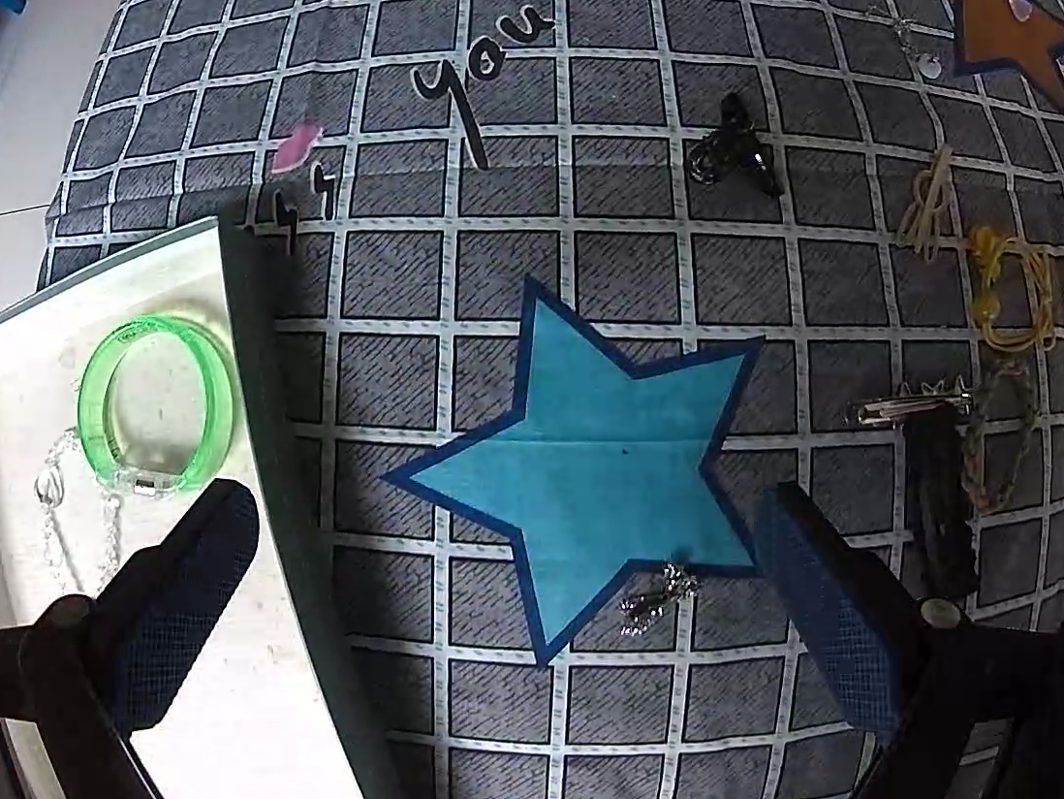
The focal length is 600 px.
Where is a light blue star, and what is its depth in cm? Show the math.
Location: (592, 474)
Endpoints: (505, 536), (742, 341)
Apparent size = √((742 − 505)² + (536 − 341)²) = 307 px
Real size ≈ 10.6 cm
Depth = focal length × real size ÷ apparent size = 600 × 10.6 ÷ 307 = 20.7 cm
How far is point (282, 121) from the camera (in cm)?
23.5
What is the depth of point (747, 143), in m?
0.208
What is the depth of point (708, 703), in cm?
17.1
